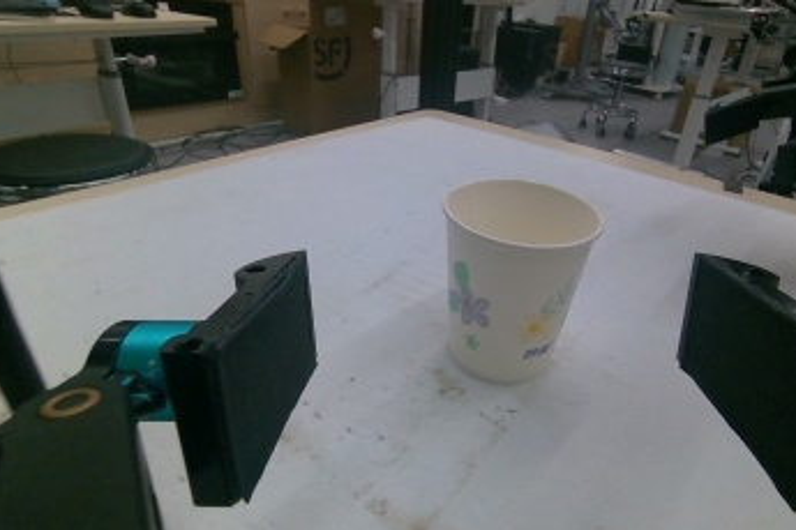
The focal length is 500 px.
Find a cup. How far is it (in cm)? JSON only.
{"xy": [524, 229], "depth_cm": 25.5}
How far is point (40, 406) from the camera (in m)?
0.061
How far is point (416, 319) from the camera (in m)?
0.284
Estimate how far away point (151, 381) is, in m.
0.073
